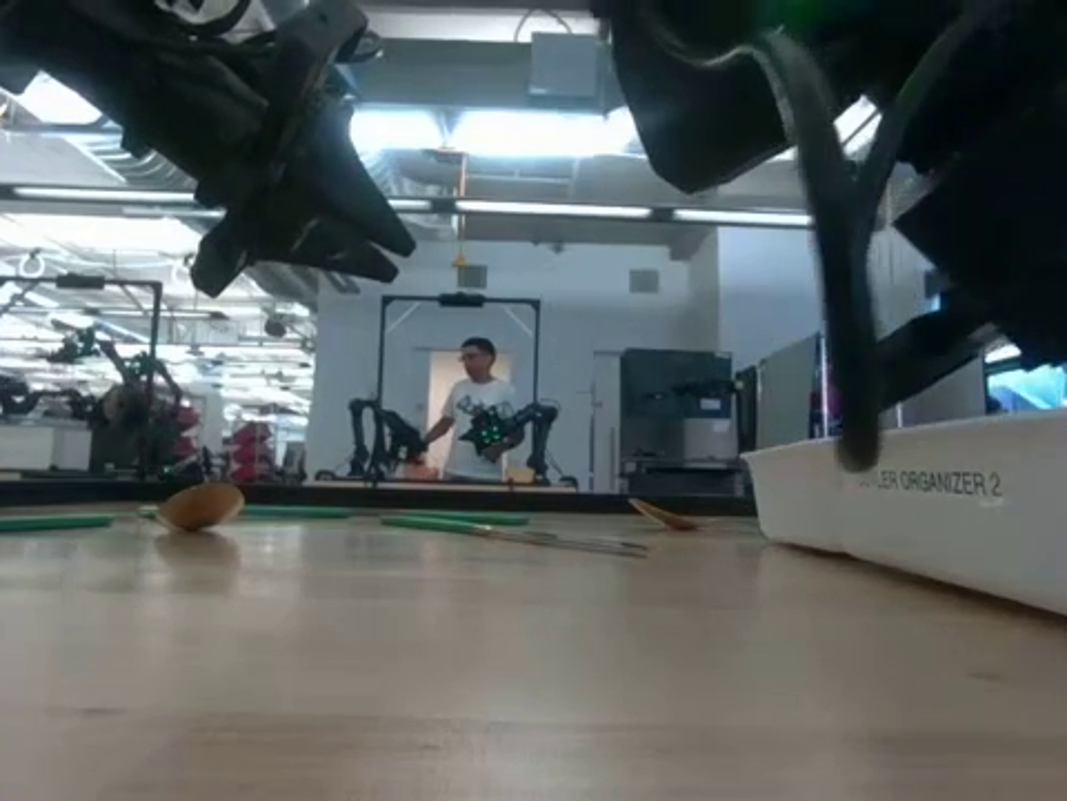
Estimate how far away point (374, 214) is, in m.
0.373
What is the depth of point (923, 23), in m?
0.211
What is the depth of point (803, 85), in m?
0.193
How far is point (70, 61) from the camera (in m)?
0.336
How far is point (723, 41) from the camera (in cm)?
18.2
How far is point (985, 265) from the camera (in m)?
0.170
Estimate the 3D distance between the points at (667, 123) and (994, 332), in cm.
12.8
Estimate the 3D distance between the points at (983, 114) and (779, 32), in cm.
6.8
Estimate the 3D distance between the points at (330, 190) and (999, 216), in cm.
28.4
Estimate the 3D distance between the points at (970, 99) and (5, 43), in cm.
39.6
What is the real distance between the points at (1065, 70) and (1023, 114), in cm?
1.4
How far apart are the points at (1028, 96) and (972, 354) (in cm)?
12.7
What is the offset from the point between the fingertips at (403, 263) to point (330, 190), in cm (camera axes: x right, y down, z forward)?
-2.9, -2.8, -4.3
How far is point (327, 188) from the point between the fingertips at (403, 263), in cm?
6.0
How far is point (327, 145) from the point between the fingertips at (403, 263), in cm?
7.0
